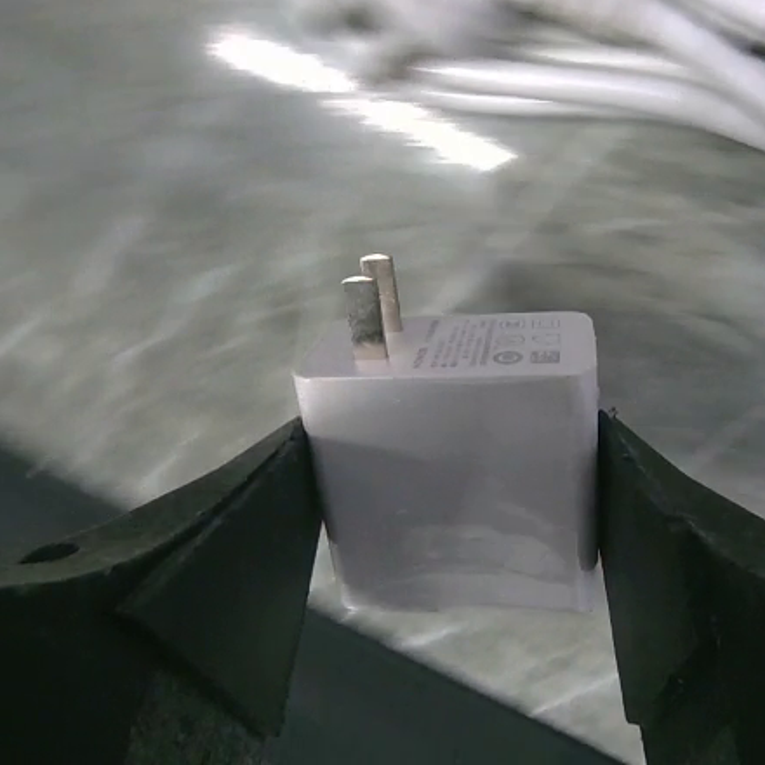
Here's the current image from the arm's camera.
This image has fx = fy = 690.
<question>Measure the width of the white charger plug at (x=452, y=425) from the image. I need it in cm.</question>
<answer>5.3 cm</answer>
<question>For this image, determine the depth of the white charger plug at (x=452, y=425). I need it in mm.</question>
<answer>120 mm</answer>
